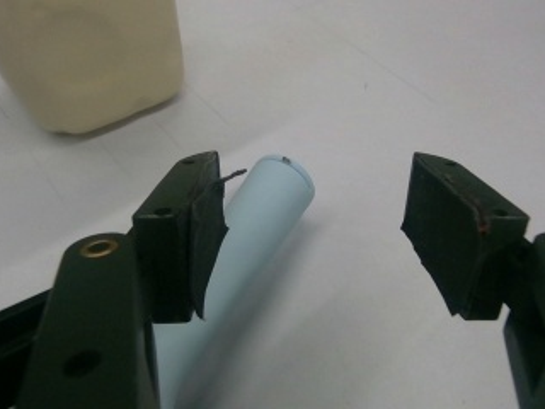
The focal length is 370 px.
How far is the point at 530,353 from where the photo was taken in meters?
0.067

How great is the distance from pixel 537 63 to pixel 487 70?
0.154 ft

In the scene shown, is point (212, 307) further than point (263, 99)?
No

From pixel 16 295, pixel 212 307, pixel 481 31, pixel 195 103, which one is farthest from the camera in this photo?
pixel 481 31

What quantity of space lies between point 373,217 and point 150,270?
0.124 m

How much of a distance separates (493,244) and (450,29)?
0.884 ft

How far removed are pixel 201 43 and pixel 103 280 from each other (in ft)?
0.711

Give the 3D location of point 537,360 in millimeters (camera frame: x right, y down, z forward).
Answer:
(49, 29, 65)

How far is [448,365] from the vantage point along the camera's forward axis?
5.50 inches

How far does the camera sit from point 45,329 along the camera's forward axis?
57 mm

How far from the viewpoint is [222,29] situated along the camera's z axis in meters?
0.258

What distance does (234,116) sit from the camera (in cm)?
21.0

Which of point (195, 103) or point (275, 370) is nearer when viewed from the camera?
point (275, 370)

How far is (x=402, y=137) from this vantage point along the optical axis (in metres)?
0.209

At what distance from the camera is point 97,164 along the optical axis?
0.607 feet

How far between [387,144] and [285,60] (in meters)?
0.091

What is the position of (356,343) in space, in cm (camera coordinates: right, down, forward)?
(3.3, 5.5, 14.3)

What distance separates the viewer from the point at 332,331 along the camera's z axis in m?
0.145

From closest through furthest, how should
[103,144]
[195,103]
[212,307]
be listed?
[212,307] → [103,144] → [195,103]

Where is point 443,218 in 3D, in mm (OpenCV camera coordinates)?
(43, 4, 90)

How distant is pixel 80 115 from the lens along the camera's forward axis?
0.583 feet

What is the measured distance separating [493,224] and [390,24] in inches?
9.99

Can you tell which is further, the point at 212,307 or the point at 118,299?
the point at 212,307
